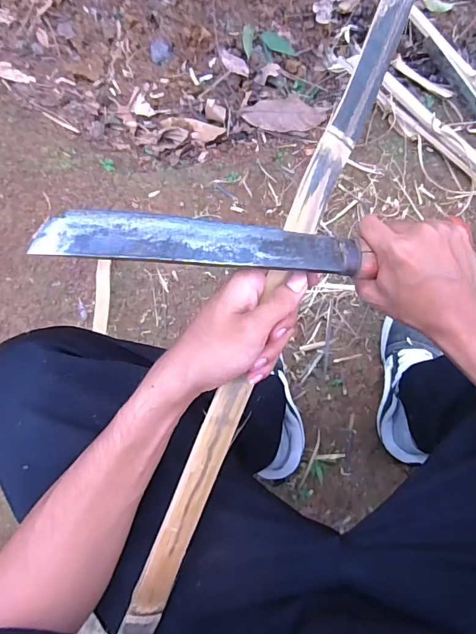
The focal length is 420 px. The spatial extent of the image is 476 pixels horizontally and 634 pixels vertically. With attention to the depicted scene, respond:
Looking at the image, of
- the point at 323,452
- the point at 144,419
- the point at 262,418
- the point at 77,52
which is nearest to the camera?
the point at 144,419

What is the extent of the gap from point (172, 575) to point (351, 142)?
15.35 inches

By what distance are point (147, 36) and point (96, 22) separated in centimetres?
14.4

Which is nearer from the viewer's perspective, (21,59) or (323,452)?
(323,452)

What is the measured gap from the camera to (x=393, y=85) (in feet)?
2.595

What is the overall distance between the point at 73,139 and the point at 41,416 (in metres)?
0.794

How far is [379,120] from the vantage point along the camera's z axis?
840mm

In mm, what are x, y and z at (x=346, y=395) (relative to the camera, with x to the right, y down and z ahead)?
(210, 145, 784)

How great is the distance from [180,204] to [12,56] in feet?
2.112

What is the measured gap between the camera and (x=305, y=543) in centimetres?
41.4

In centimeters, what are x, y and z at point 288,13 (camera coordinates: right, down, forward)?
(11.9, -68.4, 88.8)

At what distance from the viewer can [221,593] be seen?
0.401 meters

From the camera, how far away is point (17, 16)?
1.097m

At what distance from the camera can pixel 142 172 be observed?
922mm

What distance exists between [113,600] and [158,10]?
3.711ft

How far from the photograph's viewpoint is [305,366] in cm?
79.2

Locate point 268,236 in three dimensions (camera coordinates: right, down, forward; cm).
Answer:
(2.7, -6.4, 32.3)

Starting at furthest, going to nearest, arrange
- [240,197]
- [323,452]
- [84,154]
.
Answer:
[84,154] > [240,197] > [323,452]

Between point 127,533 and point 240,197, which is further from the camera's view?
point 240,197

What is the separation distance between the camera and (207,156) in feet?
3.034

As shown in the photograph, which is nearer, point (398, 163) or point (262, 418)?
point (262, 418)

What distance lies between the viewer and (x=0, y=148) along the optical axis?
95.7cm

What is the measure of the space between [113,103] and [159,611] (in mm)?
1009
